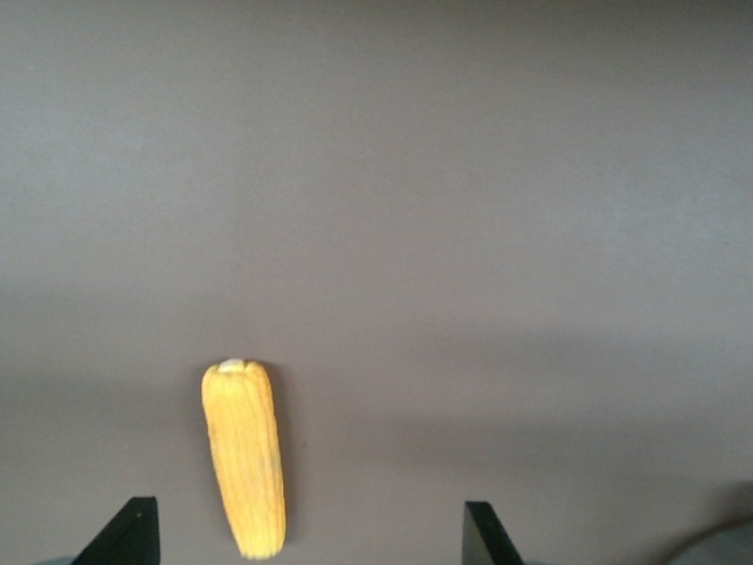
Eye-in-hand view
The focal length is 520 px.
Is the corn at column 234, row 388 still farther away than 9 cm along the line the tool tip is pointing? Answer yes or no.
Yes
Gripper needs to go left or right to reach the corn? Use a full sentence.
To bring the tool in line with the corn, nudge it left.
